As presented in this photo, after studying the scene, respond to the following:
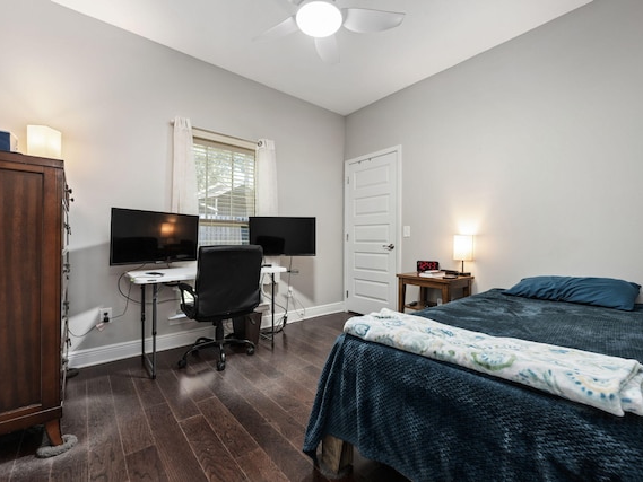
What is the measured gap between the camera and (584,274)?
7.92 feet

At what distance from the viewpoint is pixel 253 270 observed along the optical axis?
272 centimetres

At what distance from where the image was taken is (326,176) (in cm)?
441

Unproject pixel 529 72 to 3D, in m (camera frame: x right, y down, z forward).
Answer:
(1.95, -1.58, 2.74)

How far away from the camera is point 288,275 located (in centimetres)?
398

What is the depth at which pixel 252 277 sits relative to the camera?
2728 millimetres

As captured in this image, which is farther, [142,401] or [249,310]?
[249,310]

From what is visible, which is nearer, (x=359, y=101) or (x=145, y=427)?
(x=145, y=427)

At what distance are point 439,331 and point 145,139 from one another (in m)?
3.10

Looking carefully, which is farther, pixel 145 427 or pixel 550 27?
pixel 550 27

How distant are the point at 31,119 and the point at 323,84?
284cm

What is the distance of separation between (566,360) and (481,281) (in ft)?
7.50

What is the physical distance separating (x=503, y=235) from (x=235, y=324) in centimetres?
284

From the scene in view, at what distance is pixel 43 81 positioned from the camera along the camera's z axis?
2.51 meters

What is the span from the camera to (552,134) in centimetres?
260

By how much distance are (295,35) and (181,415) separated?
3261 mm

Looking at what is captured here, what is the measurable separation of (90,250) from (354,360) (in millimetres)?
2584

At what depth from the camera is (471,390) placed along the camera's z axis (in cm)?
95

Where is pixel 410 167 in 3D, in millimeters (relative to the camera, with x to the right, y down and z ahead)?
(1144, -932, 3775)

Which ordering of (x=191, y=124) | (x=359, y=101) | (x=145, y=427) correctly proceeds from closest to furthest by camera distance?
(x=145, y=427)
(x=191, y=124)
(x=359, y=101)

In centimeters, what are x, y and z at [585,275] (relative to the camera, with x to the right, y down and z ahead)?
(220, 29, 241)

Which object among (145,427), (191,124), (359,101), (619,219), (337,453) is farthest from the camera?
(359,101)

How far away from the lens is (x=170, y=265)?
10.2 ft
